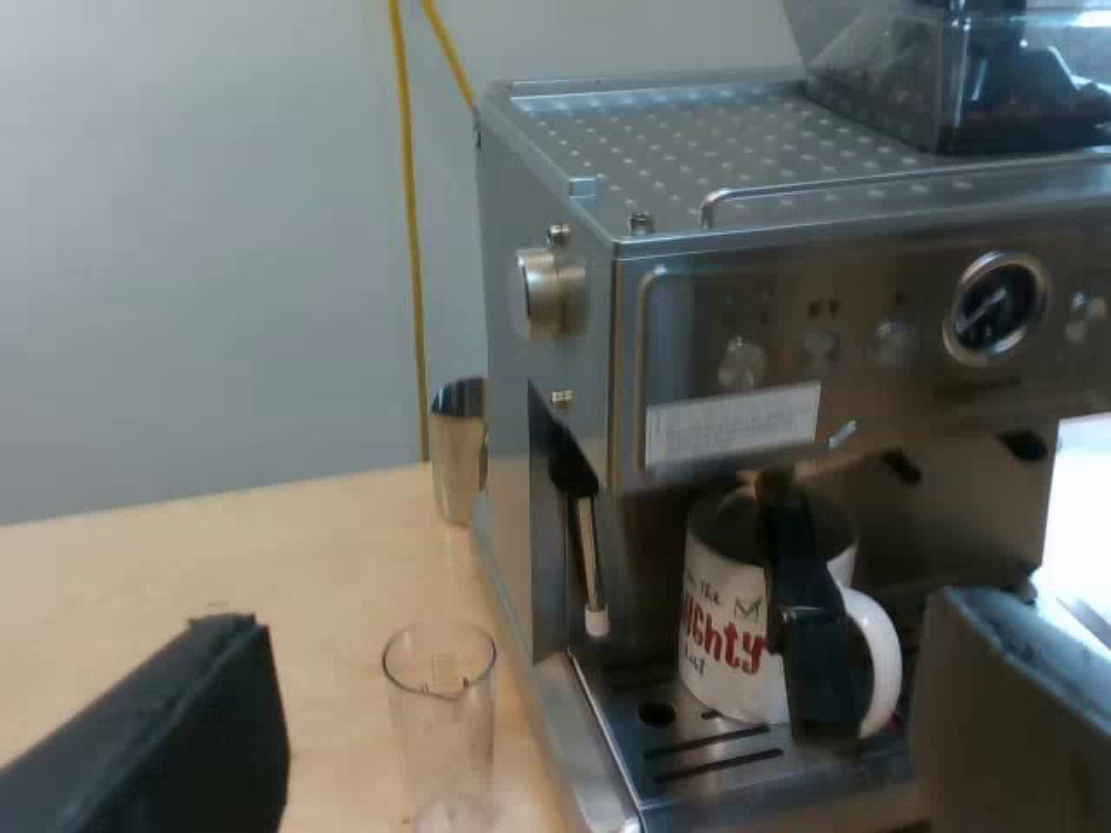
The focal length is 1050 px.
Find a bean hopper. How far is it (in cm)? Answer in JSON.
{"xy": [953, 61], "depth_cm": 43.6}
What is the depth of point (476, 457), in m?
0.734
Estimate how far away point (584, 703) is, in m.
0.535
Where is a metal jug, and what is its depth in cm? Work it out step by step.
Location: (459, 443)
Endpoints: (456, 379), (459, 526)
Apparent size = √((459 - 456)² + (526 - 379)²) = 147 px
Actual size ≈ 10.7 cm
Depth = focal length · actual size / apparent size = 1050 · 10.7 / 147 = 76.4 cm
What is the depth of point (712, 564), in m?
0.486
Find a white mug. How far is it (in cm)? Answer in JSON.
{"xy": [738, 616], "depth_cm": 48.8}
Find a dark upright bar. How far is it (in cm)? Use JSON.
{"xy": [808, 608], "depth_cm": 37.3}
